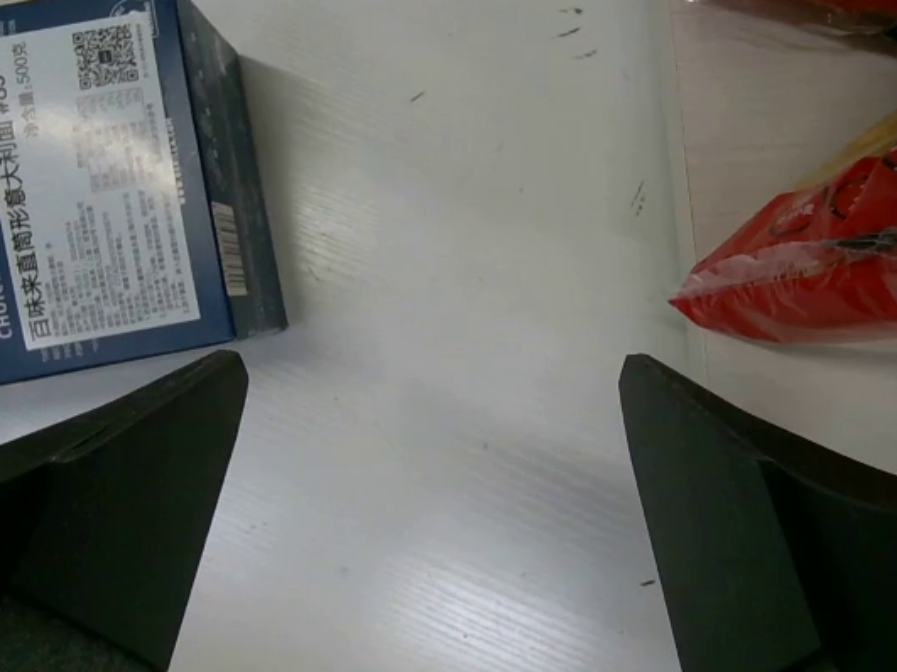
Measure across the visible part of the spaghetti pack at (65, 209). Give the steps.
Real size: about 13.6 cm
Opposite edges: (28, 3), (94, 366)
Size in pixels = sqrt((94 - 28)^2 + (366 - 3)^2) = 369 px
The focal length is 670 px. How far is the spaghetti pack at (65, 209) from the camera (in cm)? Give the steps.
Depth = focal length * real size / size in pixels = 670 * 13.6 / 369 = 24.7 cm
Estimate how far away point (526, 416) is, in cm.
31.7
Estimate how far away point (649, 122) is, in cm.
32.3
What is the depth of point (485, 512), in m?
0.315
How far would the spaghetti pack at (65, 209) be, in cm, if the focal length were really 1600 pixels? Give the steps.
Depth = focal length * real size / size in pixels = 1600 * 13.6 / 369 = 59.0 cm
